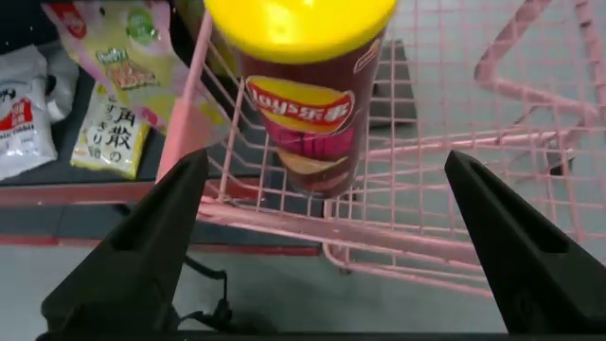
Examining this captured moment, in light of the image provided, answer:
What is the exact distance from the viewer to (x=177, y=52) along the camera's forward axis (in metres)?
0.306

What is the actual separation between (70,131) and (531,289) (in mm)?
659

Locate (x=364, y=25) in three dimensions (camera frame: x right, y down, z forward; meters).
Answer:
(0.019, -0.044, 0.093)

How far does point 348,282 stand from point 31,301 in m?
1.029

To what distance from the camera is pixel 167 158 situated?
19.1 centimetres

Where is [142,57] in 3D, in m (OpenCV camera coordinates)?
(-0.162, -0.117, 0.319)

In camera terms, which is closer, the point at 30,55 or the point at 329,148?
the point at 329,148

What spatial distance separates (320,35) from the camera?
0.308 feet

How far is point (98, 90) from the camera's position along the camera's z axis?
0.510 metres

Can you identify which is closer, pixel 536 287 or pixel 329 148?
pixel 536 287

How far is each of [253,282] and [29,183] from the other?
0.557m

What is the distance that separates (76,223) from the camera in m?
0.990

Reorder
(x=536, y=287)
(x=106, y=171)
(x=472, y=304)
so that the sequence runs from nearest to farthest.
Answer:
(x=536, y=287) → (x=106, y=171) → (x=472, y=304)

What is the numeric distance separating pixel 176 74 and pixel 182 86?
18 millimetres

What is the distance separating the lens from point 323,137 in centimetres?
15.7

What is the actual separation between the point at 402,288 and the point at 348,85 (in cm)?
76.5

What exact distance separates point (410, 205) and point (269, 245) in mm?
395

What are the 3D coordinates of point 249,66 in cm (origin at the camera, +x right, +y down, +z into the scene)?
(-1.9, -3.8, 11.4)

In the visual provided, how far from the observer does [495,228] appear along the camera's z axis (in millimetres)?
90

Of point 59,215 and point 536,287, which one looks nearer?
point 536,287

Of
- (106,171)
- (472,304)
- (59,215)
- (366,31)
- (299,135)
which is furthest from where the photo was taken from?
(59,215)

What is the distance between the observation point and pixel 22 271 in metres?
1.062

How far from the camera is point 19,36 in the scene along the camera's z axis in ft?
1.976
